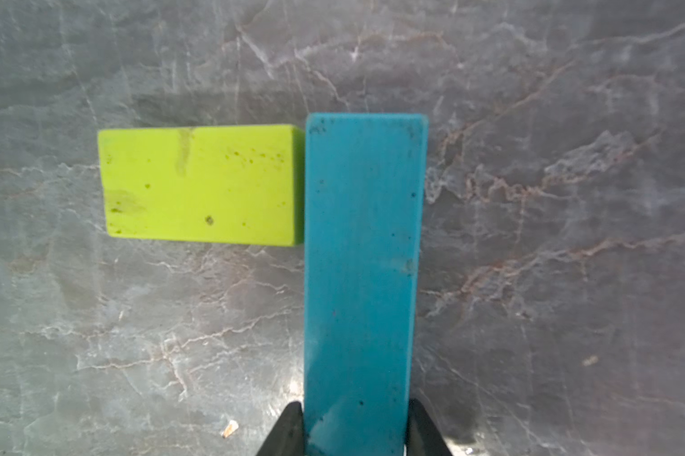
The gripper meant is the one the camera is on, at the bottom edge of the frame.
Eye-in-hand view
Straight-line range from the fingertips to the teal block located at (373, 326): 3.6cm.
